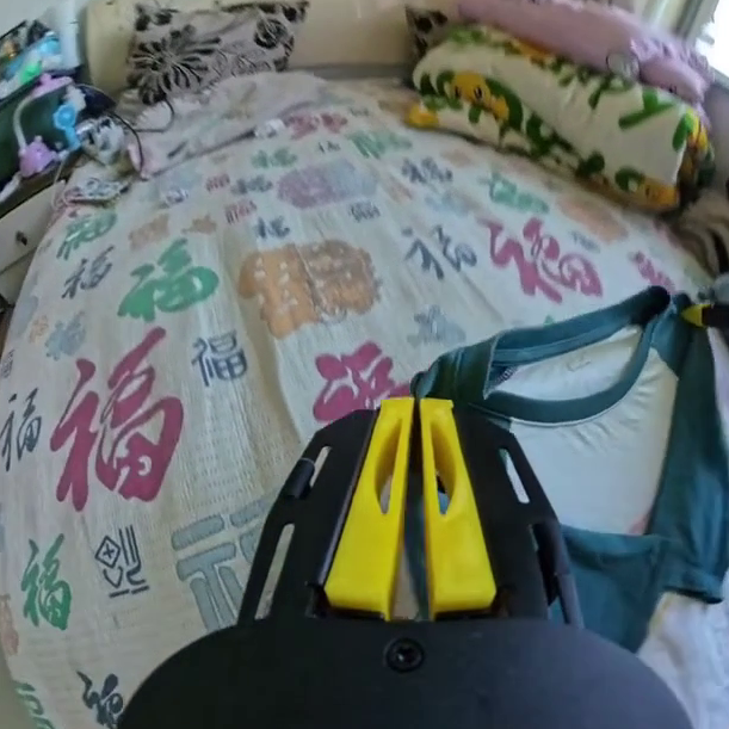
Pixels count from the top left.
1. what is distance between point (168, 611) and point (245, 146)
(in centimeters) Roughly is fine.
It comes to 95 centimeters.
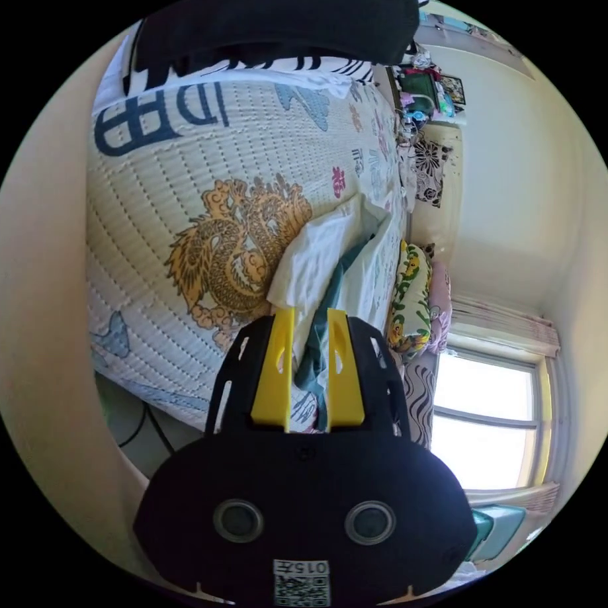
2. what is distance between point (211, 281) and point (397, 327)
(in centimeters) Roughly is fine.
It comes to 142 centimeters.
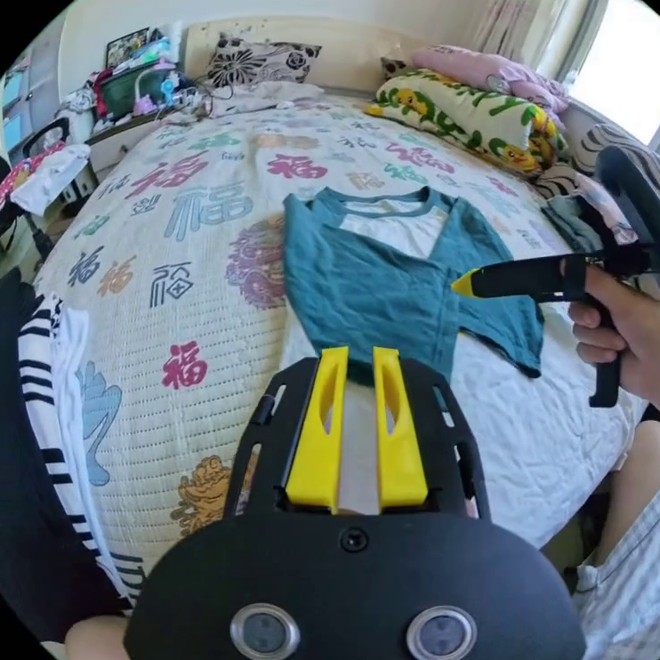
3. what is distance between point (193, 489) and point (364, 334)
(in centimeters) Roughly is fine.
It comes to 22 centimeters.
